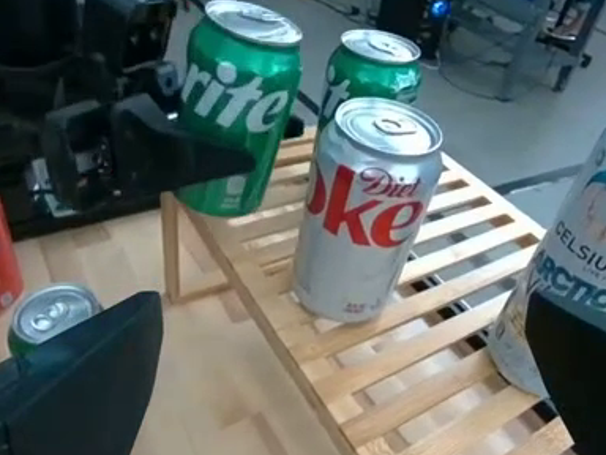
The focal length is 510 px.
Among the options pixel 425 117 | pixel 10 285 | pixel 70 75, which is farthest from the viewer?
pixel 10 285

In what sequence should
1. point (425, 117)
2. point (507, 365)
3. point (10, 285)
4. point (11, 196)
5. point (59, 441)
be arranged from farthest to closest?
point (11, 196), point (10, 285), point (507, 365), point (425, 117), point (59, 441)

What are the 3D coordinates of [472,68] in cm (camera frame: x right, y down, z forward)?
(115.3, -107.6, 346.4)

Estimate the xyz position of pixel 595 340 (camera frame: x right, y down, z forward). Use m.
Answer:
(0.049, 0.019, 0.084)

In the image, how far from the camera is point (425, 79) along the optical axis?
10.598 feet

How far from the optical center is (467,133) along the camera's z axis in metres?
2.740

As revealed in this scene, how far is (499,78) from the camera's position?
3.392 metres

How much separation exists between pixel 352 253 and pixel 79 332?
19.3cm

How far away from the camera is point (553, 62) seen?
342.8 centimetres

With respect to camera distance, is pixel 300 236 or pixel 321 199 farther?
pixel 300 236

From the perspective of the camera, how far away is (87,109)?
0.271 meters

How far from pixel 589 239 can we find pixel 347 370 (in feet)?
0.462

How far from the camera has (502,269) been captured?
37.3 centimetres

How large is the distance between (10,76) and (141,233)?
0.271 m

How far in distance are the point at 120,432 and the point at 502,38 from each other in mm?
3793

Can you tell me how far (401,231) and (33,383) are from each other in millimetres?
212

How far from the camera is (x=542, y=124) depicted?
2959 mm

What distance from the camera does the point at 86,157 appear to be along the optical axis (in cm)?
27.7

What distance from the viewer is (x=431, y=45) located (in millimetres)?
3462

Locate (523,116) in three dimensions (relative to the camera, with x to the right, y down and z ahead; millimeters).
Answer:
(1299, -655, 3000)

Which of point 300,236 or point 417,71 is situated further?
point 417,71

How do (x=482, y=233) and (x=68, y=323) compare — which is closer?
(x=68, y=323)

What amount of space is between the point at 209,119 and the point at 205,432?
27.0 centimetres
